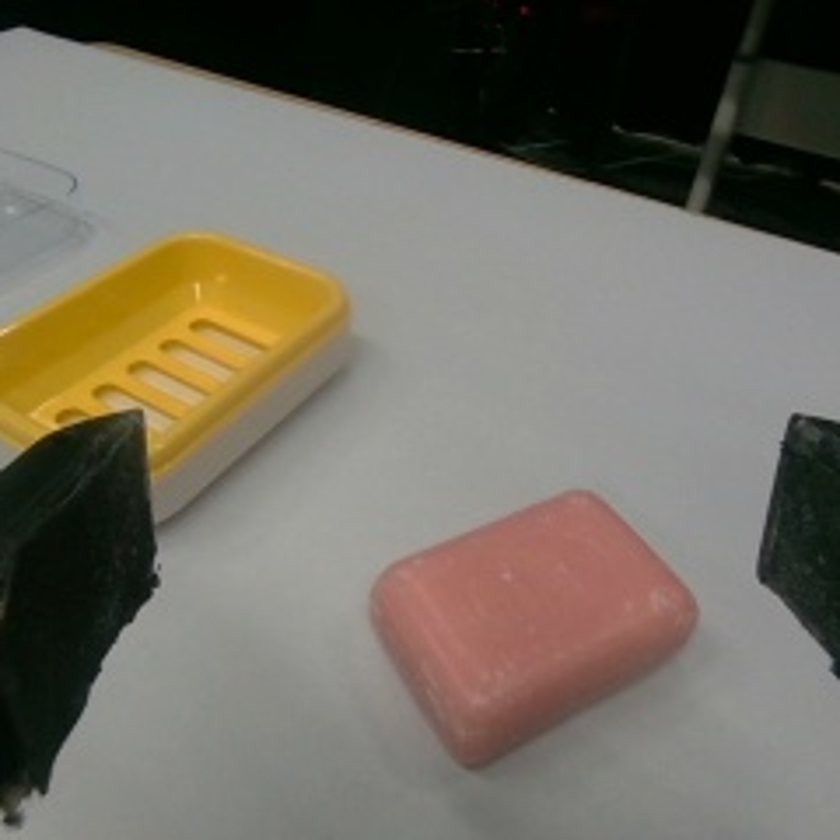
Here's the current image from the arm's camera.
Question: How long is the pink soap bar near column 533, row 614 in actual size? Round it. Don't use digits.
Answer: Three inches.

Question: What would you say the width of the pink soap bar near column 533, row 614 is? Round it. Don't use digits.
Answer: Two inches.

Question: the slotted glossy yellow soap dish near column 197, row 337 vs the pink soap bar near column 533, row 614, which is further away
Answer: The slotted glossy yellow soap dish.

